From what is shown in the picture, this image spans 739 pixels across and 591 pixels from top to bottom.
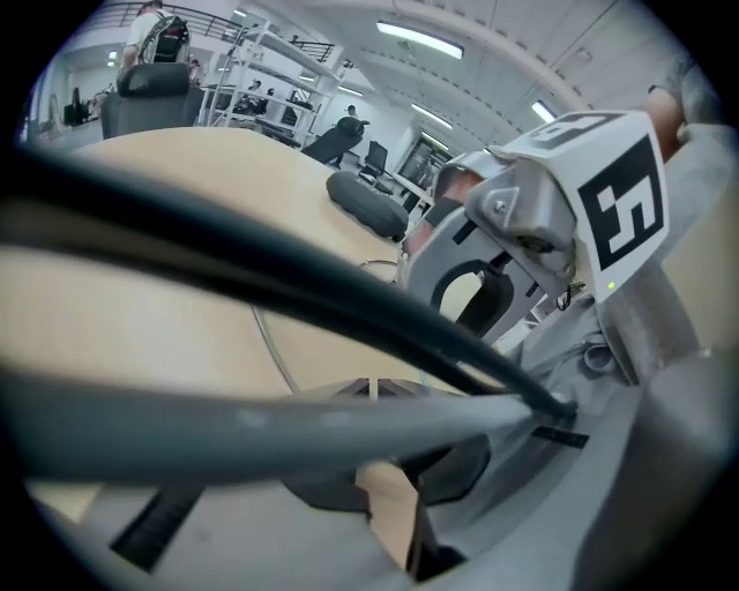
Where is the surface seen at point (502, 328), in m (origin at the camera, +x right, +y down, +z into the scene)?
(0.099, 0.027, 0.114)

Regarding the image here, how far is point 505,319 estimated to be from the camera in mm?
112

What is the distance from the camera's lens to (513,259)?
99 mm

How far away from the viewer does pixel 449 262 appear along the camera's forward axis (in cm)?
10.7

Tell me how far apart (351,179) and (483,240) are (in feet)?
0.832

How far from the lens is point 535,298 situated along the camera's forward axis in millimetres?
104

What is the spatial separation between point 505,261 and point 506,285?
0.062 ft

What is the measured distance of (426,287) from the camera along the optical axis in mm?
112

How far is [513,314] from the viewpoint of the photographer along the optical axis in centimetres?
11.0

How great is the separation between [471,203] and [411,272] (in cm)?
5.8

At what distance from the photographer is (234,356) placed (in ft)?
0.275

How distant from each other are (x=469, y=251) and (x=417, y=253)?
34mm

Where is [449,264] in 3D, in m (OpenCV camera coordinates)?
(0.050, -0.019, 0.107)

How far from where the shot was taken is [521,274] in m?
0.101
